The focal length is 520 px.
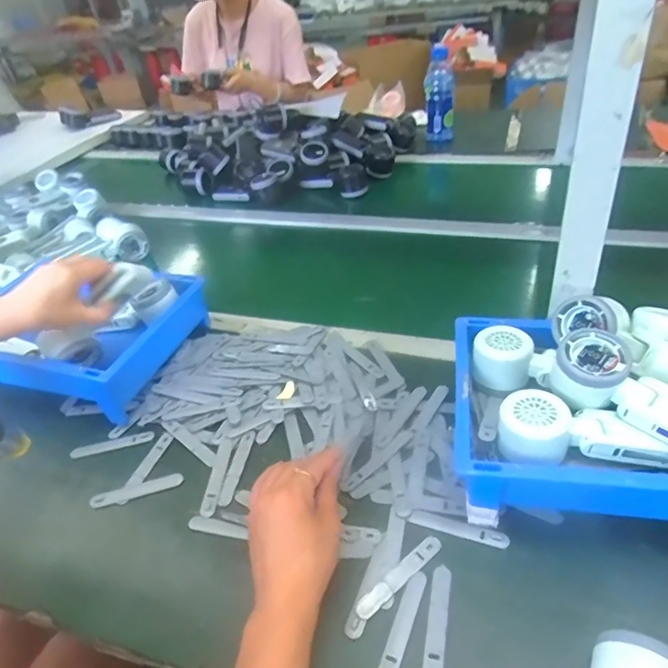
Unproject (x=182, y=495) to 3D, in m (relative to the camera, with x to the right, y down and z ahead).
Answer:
(-0.154, 0.164, 0.525)

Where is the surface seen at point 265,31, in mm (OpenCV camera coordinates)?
(-202, -898, 1528)

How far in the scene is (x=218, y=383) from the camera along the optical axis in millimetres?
634

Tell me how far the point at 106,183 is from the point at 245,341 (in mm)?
1183

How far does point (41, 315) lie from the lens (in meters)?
0.529

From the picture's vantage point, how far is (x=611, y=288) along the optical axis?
92.8cm

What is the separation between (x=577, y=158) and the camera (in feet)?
1.511

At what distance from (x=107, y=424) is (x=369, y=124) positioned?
93.9cm

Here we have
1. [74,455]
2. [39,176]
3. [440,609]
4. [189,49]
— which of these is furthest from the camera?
[189,49]

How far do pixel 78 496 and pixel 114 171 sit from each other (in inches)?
51.17

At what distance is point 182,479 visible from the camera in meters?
0.540

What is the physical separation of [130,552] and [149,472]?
0.088 m

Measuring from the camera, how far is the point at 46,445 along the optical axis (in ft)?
1.975

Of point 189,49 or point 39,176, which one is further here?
point 189,49

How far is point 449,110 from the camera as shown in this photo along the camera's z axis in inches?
48.56

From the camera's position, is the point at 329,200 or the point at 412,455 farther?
the point at 329,200

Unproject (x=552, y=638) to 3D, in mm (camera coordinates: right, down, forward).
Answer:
(167, 234, 395)

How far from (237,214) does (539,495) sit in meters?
0.822

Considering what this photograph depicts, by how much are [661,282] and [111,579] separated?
3.019 feet

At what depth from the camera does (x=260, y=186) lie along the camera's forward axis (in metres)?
1.040

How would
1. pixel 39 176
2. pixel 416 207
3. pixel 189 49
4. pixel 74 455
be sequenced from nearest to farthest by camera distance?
pixel 74 455, pixel 39 176, pixel 416 207, pixel 189 49

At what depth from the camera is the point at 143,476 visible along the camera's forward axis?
0.549 meters

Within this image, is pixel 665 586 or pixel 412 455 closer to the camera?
pixel 665 586
